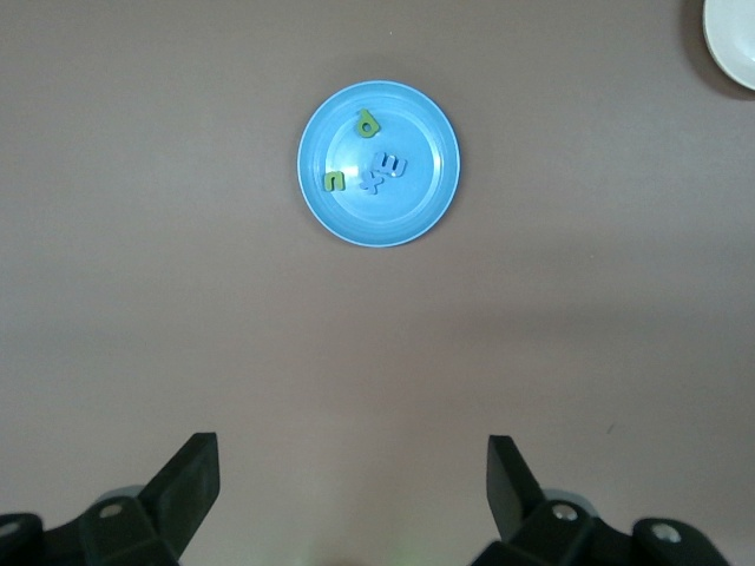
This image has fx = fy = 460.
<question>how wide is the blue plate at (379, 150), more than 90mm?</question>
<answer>yes</answer>
